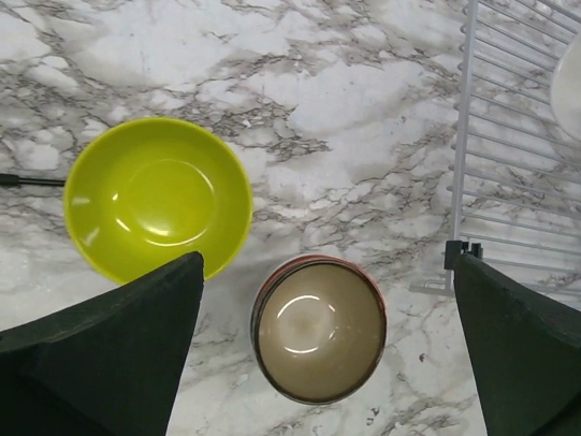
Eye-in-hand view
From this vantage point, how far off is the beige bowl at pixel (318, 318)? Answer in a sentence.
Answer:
The distance between the lens and the beige bowl at pixel (318, 318) is 15.2 inches.
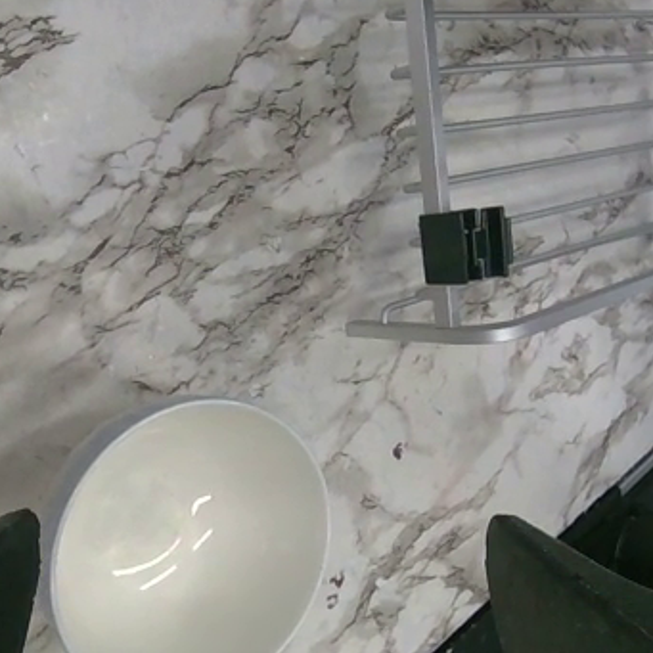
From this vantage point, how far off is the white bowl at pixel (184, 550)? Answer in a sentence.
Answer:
The distance between the lens and the white bowl at pixel (184, 550) is 13.7 inches.
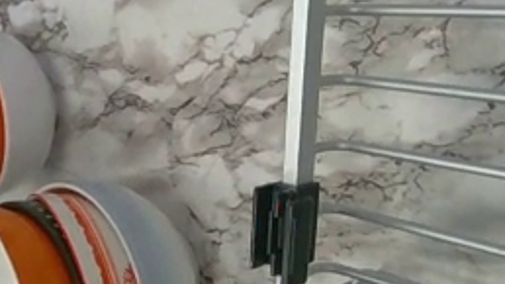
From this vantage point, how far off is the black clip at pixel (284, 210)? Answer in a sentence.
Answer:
The distance between the lens and the black clip at pixel (284, 210) is 10.1 inches.
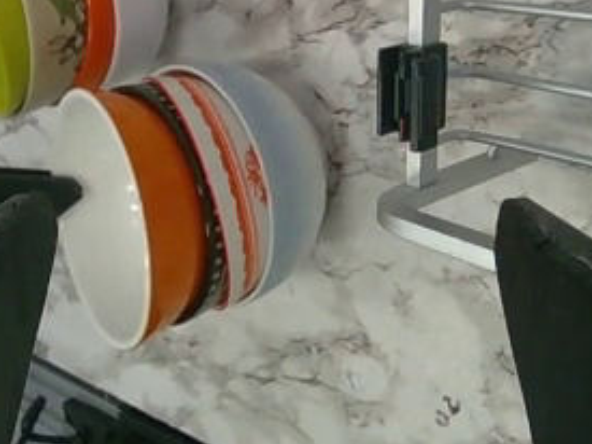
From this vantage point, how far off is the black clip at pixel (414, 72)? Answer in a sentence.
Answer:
The distance between the lens and the black clip at pixel (414, 72) is 10.4 inches.
